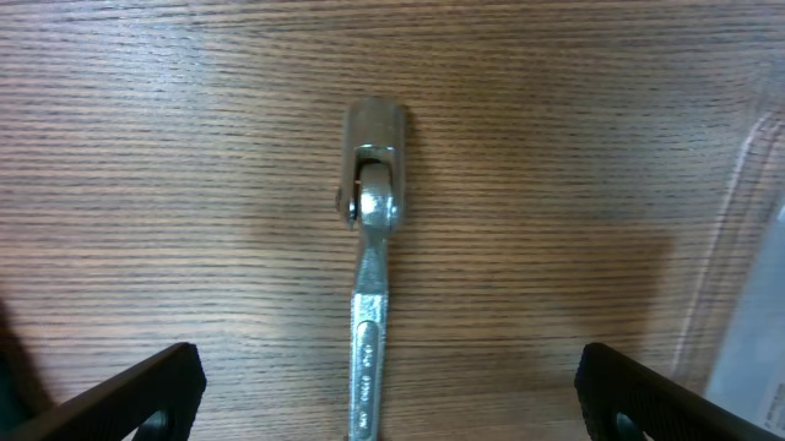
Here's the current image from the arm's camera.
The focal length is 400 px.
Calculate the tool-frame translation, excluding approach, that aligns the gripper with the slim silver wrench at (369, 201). 0.005 metres to the left, then 0.035 metres up
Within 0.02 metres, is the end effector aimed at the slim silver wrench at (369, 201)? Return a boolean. false
